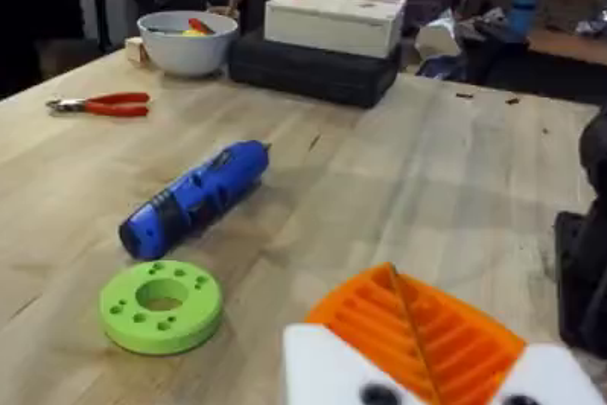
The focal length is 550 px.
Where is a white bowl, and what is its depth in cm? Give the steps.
Location: (189, 57)
Opposite edges: (145, 43), (230, 43)
Apparent size = 230 - 145 = 85 px
Actual size: about 12.6 cm
Distance from the camera = focal length * actual size / apparent size = 550 * 12.6 / 85 = 81.5 cm
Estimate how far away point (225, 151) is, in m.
0.556
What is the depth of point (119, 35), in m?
3.436
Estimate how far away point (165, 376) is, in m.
0.372
